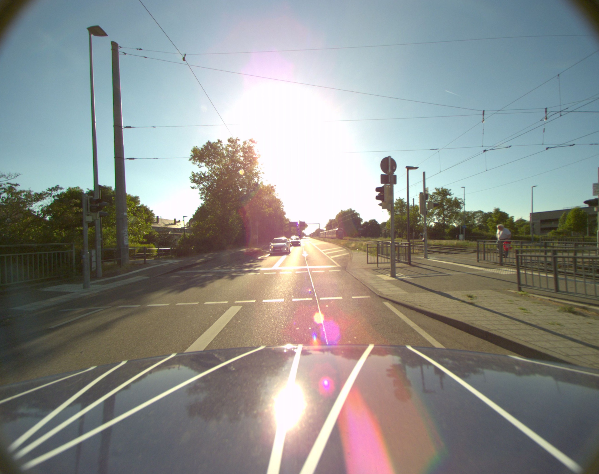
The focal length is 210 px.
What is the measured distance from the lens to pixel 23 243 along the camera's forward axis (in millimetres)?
7185

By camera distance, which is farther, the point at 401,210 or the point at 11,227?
the point at 401,210

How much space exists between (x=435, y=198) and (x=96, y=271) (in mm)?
52945

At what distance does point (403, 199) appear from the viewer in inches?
2667

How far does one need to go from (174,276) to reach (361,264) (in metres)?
8.97

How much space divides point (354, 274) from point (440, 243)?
58.8 ft

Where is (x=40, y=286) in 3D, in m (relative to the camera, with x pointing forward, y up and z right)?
(7.18, -1.62, -8.90)

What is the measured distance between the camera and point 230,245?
89.3ft

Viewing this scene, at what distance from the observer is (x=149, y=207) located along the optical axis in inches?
1572

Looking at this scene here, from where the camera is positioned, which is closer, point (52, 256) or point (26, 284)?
point (26, 284)

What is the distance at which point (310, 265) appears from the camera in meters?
11.5

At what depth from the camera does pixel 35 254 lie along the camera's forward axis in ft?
25.2

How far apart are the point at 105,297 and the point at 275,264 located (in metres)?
7.66

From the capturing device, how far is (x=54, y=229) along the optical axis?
27.5 feet

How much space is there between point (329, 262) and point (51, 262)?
1203 cm

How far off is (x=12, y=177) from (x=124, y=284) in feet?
17.3

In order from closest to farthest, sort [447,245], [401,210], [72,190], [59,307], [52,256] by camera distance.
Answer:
[59,307] → [52,256] → [447,245] → [72,190] → [401,210]

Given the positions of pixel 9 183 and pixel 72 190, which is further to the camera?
pixel 72 190

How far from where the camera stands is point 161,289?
24.6 ft

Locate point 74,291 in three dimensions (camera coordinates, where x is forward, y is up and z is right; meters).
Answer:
(7.22, -1.79, -7.77)

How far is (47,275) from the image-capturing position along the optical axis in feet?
24.2

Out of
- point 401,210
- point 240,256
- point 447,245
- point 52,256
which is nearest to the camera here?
point 52,256

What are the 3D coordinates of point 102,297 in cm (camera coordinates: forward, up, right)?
(682, -188, -644)
